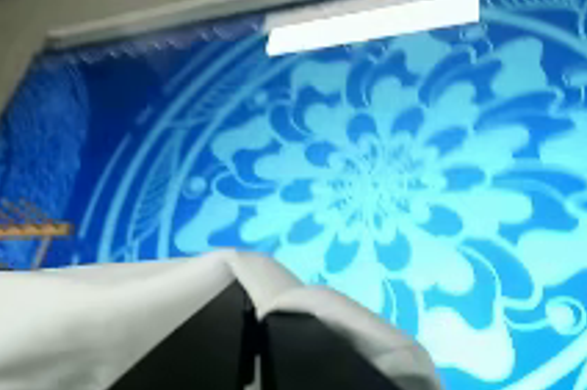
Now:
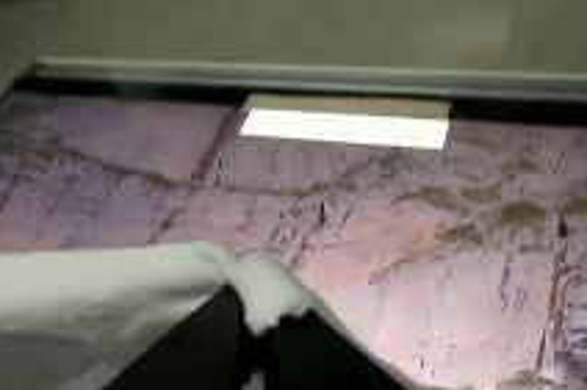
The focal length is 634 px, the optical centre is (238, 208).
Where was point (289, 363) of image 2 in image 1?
on the gripper
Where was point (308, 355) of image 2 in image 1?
on the gripper
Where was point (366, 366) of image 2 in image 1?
on the gripper
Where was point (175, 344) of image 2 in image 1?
on the gripper
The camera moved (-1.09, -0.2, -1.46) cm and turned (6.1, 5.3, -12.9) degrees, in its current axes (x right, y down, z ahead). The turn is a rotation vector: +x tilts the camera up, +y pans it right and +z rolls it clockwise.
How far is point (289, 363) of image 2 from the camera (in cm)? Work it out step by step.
In image 1: it moves with the camera, so can't triangulate
Depth by eye ≈ 11.4 cm
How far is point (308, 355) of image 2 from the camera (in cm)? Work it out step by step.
In image 1: it moves with the camera, so can't triangulate
Depth by eye ≈ 11.6 cm
